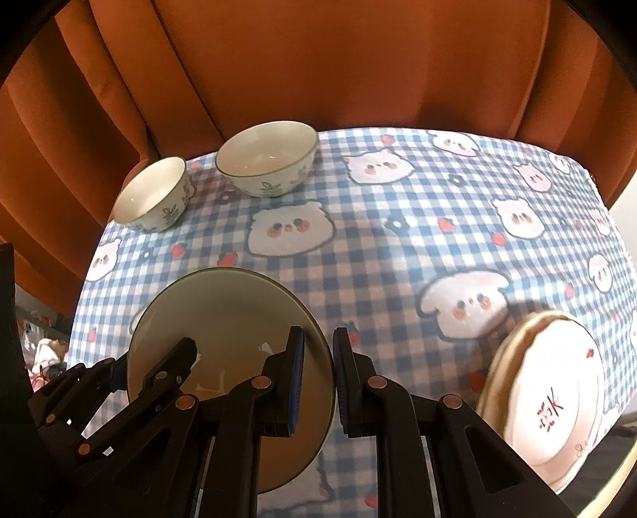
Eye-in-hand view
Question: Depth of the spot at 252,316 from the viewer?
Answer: 137 mm

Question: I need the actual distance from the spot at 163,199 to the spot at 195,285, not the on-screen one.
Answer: 171 mm

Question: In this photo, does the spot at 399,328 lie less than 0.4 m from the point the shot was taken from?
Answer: yes

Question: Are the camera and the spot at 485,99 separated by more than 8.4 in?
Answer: yes

